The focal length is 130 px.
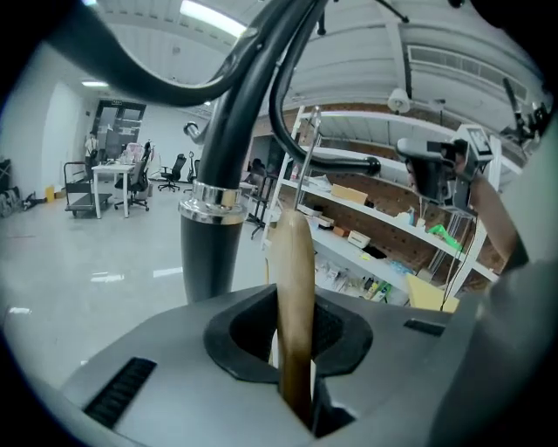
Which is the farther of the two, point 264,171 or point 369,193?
point 264,171

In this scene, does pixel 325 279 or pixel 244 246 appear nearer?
pixel 325 279

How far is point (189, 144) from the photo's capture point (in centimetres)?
357.2

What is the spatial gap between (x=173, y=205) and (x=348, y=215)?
327.4 cm

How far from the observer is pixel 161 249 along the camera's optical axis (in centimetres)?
119.1

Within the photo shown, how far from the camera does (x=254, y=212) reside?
276.4 cm

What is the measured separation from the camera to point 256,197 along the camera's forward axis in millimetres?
2249

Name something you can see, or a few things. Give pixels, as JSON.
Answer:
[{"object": "pole", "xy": [212, 250]}]

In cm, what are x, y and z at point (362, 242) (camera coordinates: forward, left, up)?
(121.6, -83.0, -20.9)

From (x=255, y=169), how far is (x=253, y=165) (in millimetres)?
103

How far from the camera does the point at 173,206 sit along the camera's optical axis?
7.538ft

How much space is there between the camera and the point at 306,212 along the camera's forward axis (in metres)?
1.708

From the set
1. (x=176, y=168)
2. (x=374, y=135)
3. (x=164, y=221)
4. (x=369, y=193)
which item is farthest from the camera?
(x=176, y=168)

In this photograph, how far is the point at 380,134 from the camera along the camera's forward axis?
105.6cm

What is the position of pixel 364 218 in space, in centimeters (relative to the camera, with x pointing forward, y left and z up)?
(151.2, -105.2, 4.0)

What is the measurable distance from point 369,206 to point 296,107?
235.7 centimetres

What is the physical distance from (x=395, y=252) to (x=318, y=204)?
1.217 m

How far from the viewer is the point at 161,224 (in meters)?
1.602
